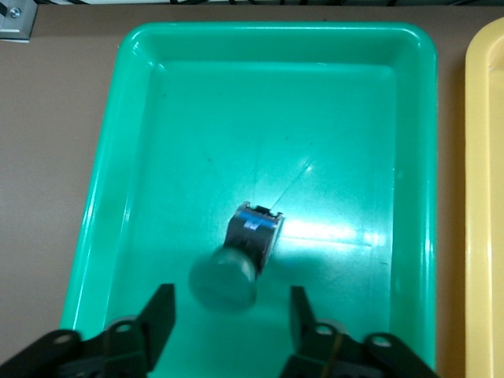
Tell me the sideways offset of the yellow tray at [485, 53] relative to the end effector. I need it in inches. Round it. Around 7 inches to the right.
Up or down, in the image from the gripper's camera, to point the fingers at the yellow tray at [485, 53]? The answer is up.
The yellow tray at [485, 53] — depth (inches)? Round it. Roughly 8 inches from the viewpoint.
